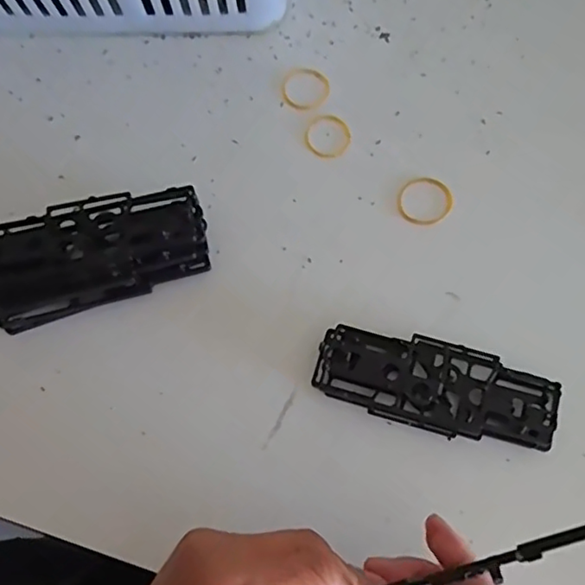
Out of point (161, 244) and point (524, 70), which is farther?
point (524, 70)

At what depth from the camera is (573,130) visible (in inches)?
15.10

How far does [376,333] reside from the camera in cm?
33.0

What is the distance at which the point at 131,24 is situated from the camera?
0.421 meters

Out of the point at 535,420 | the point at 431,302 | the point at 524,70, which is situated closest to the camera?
the point at 535,420

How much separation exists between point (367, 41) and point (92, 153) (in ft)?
0.643

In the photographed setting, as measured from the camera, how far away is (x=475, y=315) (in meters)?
0.339

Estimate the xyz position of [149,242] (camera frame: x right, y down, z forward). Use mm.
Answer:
(-77, -27, 335)

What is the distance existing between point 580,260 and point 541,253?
0.022 m

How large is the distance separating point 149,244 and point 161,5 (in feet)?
0.553

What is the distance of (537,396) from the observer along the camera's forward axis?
313 millimetres

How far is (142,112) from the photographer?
405mm

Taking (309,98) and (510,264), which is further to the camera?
(309,98)

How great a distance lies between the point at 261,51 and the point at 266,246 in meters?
0.146

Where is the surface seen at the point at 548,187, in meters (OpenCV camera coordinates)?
(0.155, -0.063, 0.370)

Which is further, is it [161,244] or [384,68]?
[384,68]

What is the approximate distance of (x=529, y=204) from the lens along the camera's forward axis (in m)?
0.366

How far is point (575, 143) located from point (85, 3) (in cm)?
32.0

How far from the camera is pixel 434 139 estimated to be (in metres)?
0.387

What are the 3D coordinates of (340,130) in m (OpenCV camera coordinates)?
(0.031, -0.101, 0.392)

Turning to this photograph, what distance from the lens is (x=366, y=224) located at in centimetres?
36.8

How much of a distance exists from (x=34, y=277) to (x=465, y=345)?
23.5 centimetres

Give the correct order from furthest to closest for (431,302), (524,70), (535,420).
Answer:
(524,70), (431,302), (535,420)
